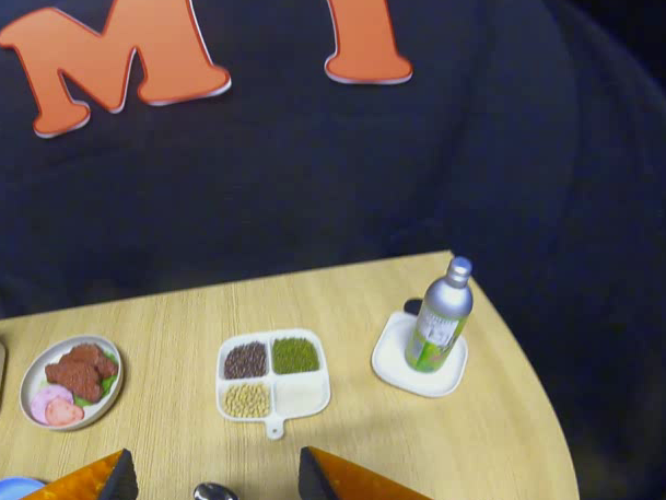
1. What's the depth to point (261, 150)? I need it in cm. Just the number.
55.1
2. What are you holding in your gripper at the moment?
Nothing.
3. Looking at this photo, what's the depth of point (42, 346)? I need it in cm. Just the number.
48.2
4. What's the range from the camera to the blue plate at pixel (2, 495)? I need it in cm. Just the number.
20.7
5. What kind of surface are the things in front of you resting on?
They are on a light wood-grain table with a dark cloth behind it.
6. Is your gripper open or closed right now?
My gripper is open, with its two orange fingers spread apart.
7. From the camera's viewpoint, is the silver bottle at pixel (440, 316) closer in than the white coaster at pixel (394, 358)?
Yes.
